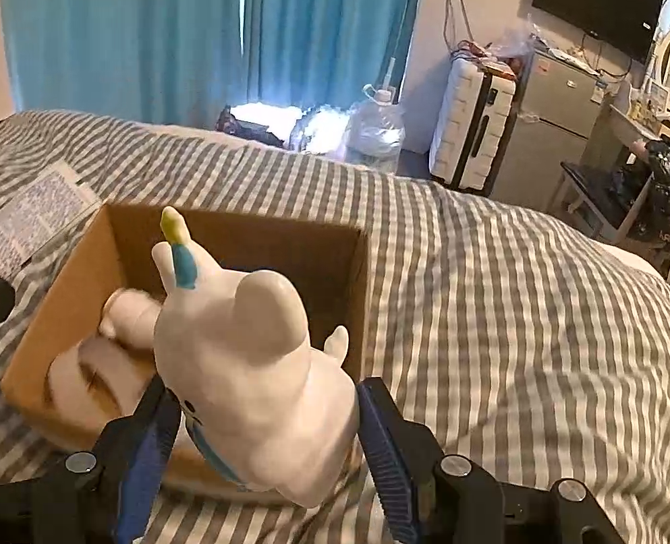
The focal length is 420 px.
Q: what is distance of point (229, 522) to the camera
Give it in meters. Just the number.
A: 0.25
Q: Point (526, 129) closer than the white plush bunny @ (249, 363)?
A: Nope.
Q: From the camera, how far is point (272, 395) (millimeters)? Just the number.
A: 83
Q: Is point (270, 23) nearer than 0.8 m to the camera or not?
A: Nope.
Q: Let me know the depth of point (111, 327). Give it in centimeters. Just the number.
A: 31
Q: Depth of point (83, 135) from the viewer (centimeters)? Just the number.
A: 56
